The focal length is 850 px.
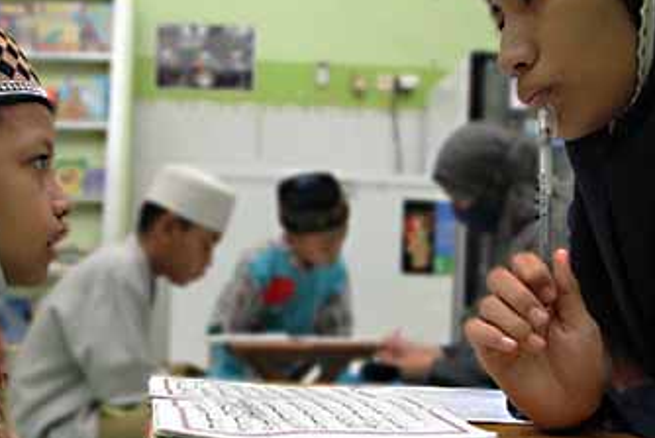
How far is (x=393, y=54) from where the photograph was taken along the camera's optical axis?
4485 mm

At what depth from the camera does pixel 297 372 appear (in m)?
3.08

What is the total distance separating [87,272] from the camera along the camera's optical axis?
2.45 metres

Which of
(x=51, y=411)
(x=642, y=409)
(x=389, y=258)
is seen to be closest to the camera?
(x=642, y=409)

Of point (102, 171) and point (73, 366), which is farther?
point (102, 171)

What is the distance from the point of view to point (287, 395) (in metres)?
0.84

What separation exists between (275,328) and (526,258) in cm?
281

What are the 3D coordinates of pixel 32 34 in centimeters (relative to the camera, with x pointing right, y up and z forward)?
(-150, 93, 429)

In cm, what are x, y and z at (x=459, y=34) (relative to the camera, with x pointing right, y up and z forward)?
(57, 80, 390)

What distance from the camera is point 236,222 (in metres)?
4.09

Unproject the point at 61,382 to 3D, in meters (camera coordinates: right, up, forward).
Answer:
(-0.78, -0.48, 2.41)

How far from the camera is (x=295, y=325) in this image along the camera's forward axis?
3570 mm

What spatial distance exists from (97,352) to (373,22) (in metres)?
2.62

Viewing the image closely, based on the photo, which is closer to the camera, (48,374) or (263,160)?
(48,374)

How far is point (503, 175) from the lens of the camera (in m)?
2.94

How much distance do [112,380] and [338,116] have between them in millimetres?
2574

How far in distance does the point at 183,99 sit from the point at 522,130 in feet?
6.46

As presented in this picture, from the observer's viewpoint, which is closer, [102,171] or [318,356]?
[318,356]

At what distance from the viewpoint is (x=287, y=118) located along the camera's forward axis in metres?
4.60

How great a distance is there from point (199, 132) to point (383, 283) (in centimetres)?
133

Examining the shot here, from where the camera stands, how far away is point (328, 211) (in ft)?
11.0

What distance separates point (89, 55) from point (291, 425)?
3.96 meters

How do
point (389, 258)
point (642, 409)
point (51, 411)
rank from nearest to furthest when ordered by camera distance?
point (642, 409) < point (51, 411) < point (389, 258)
